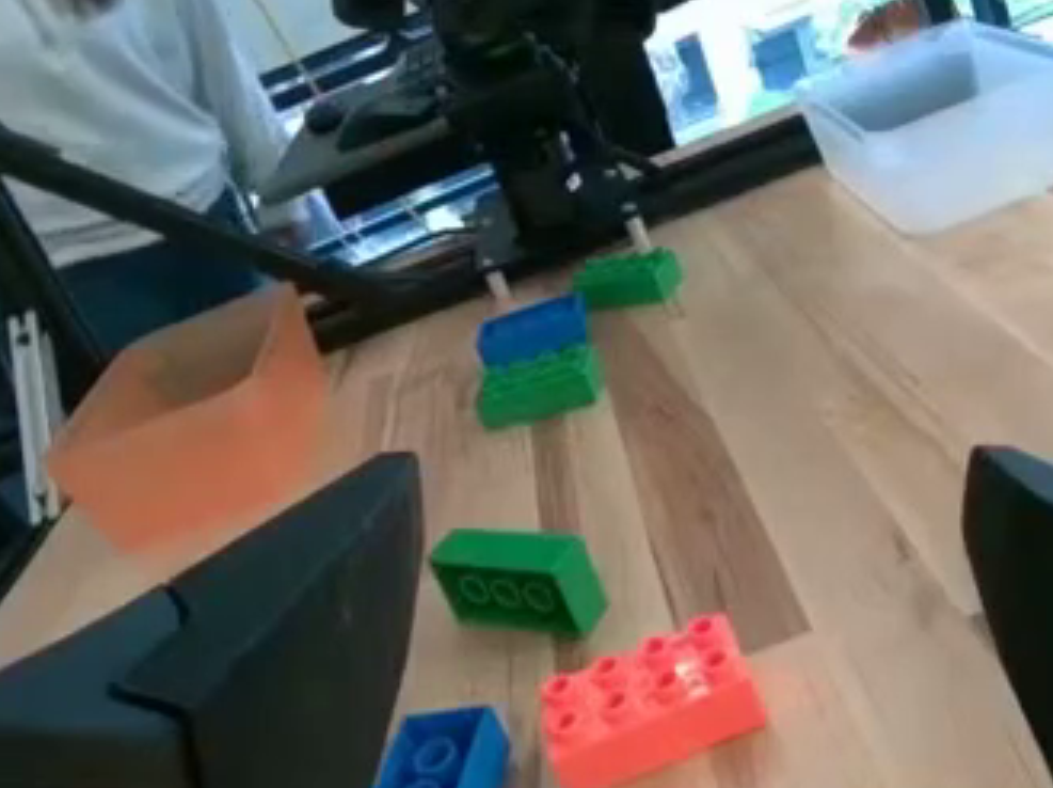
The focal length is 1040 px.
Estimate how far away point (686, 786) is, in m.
0.304
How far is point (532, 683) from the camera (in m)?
0.367
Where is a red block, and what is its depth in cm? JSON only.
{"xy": [660, 699], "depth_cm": 31.1}
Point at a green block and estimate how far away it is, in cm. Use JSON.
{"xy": [516, 578], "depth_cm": 38.2}
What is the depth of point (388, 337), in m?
0.746
